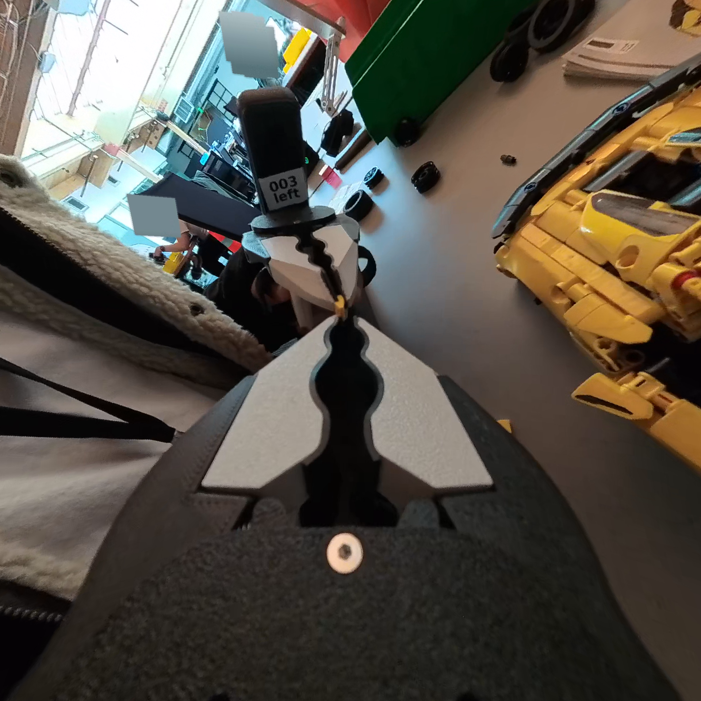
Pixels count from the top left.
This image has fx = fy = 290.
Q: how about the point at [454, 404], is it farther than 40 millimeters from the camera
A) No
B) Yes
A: B
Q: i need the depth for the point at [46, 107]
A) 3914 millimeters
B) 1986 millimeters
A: A
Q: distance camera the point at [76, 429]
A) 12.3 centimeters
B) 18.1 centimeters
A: B
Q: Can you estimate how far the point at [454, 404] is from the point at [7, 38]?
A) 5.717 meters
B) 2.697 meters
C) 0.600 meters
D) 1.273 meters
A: A
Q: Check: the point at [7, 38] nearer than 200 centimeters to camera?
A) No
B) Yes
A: A
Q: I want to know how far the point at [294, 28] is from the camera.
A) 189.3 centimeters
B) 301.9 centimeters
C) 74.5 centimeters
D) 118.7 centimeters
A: B
